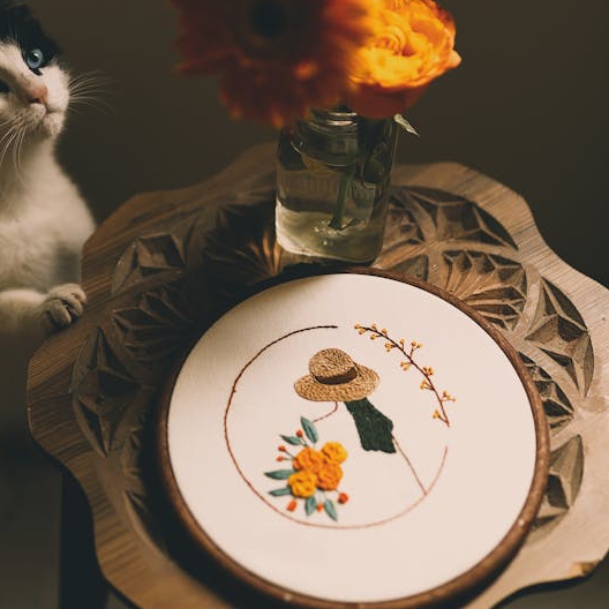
Give the depth of the embroidery hoop relative to the camera.
Options: 861 mm | 547 mm
=> 547 mm
Estimate the clear glass jar's real width, not how big it looks in the image.
Options: 35 mm | 64 mm
=> 64 mm
I'm wondering how far the clear glass jar at (333, 185) is from the embroidery hoop at (392, 604).
Options: 228 mm | 53 mm | 110 mm
=> 228 mm
